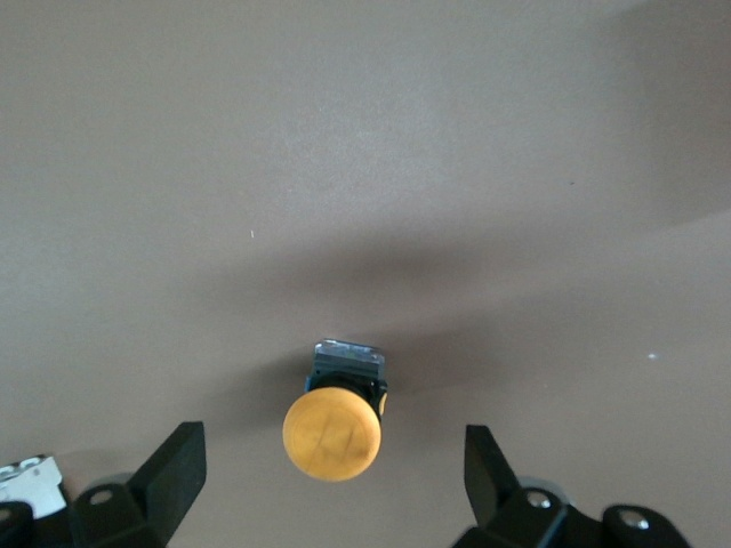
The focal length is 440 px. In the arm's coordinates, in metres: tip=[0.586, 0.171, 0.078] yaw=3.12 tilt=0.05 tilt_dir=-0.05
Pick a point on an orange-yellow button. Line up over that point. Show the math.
Orange-yellow button: pixel (331, 432)
Spot straight below the gripper: (341, 427)
Gap right in the image ≈ -0.004 m
Gap up in the image ≈ -0.002 m
Image right, in the arm's axes = (cos(yaw), sin(yaw)) = (cos(3.12), sin(3.12)) = (-1.000, 0.022)
Image up, in the arm's axes = (-sin(yaw), cos(yaw)) = (-0.022, -1.000)
Move = gap right × image right + gap up × image up = -0.004 × (-1.000, 0.022) + (-0.002) × (-0.022, -1.000) = (0.004, 0.002) m
Target = tip + move = (0.586, 0.171) + (0.004, 0.002) = (0.590, 0.173) m
Length of the move = √(0.004² + 0.002²) = 0.004 m
Lined up already (within 0.02 m)? 0.004 < 0.02, so yes
